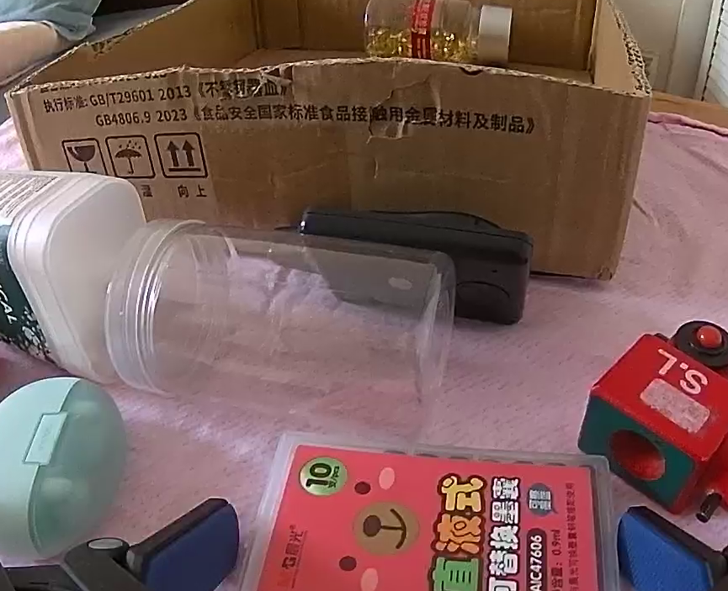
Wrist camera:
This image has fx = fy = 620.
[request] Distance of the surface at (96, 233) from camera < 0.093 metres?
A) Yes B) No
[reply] B)
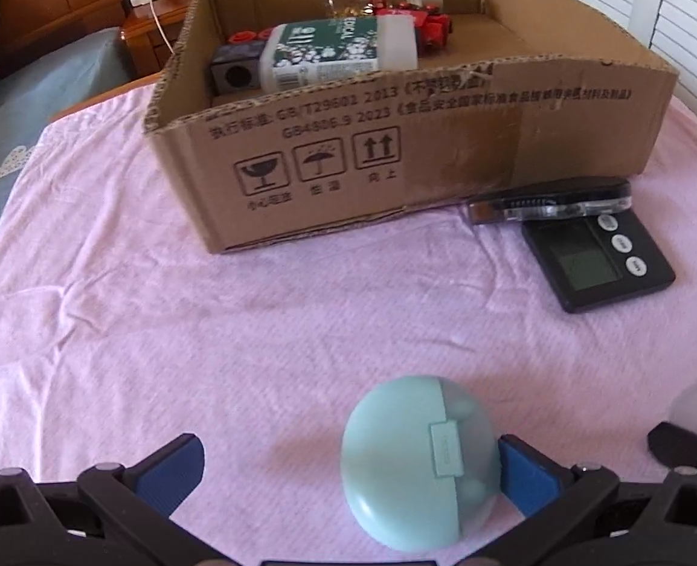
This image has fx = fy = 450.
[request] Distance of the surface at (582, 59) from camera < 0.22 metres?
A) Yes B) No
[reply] A)
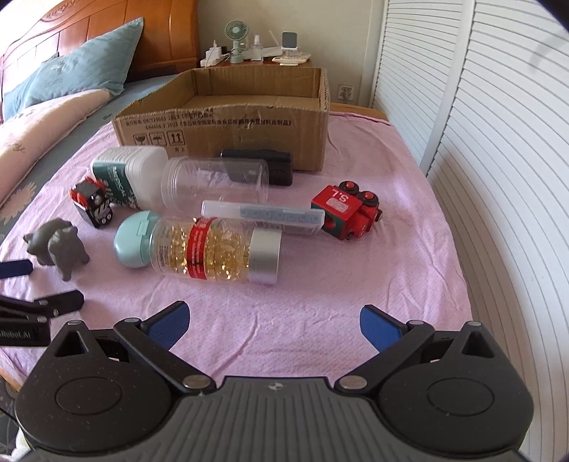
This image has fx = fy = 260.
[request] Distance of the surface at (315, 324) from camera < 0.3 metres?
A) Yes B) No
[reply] A)
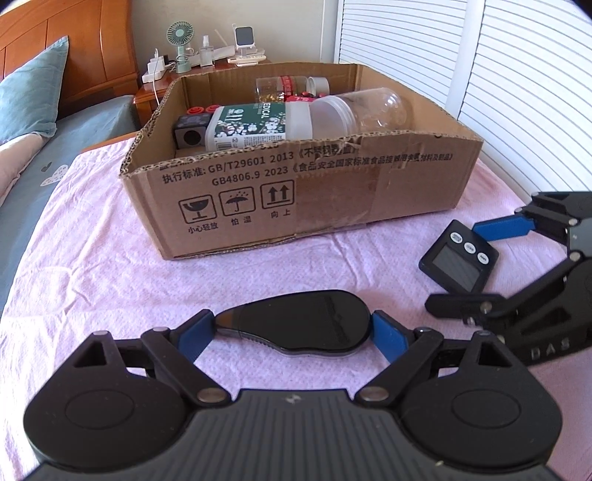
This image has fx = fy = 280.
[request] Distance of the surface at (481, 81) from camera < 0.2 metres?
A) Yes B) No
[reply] B)
